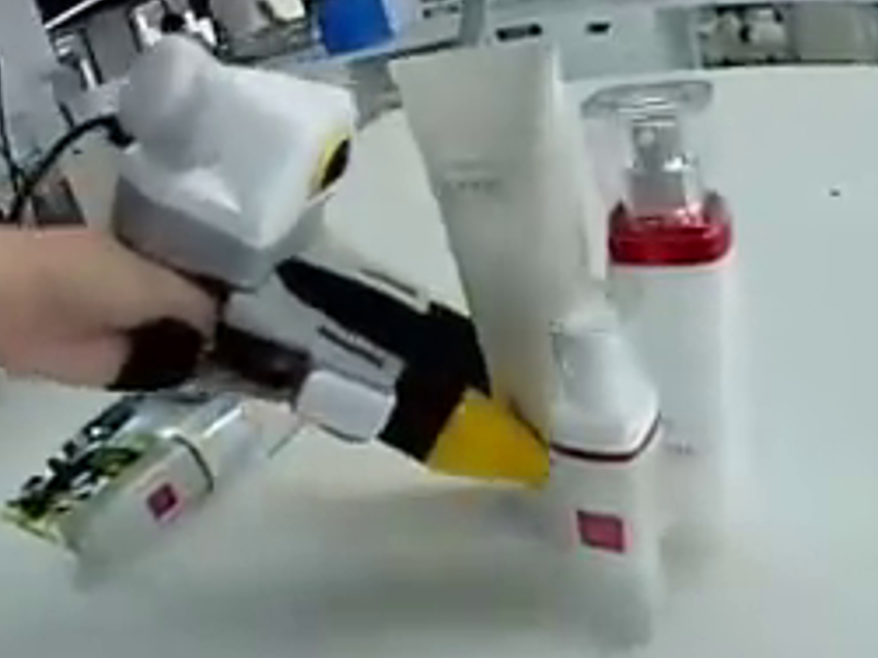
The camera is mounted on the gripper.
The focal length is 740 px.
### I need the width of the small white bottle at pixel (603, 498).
~3.0 centimetres

